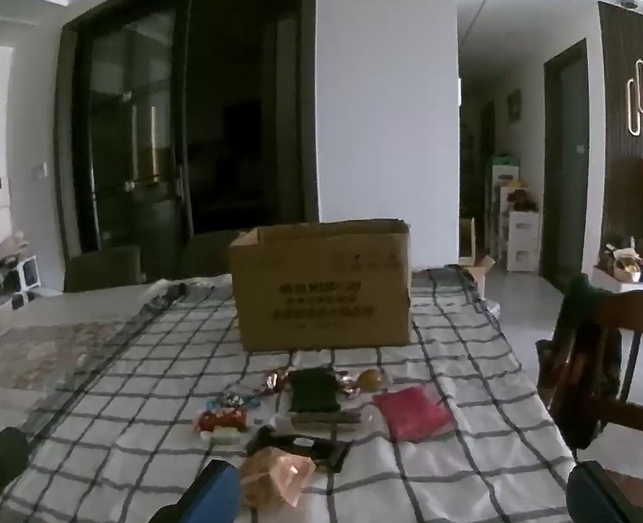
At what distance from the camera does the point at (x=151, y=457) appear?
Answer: Its depth is about 12.7 in.
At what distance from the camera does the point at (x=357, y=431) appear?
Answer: Its depth is about 13.1 in.
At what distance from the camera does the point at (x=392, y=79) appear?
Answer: Its depth is about 59.8 in.
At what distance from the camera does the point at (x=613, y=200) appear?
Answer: Its depth is about 80.7 in.
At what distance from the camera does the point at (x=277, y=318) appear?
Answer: Its depth is about 20.1 in.
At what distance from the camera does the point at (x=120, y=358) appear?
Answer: Its depth is about 22.3 in.
